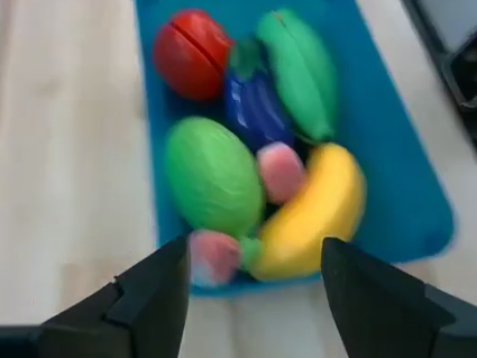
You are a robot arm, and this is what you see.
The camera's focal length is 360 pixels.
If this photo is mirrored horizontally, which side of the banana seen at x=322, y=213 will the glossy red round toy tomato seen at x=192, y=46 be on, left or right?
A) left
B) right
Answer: B)
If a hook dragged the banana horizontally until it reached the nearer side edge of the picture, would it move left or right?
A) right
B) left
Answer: A)
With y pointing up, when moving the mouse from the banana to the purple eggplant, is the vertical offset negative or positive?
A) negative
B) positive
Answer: B)
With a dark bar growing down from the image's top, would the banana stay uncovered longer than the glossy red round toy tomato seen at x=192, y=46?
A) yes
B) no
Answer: A)
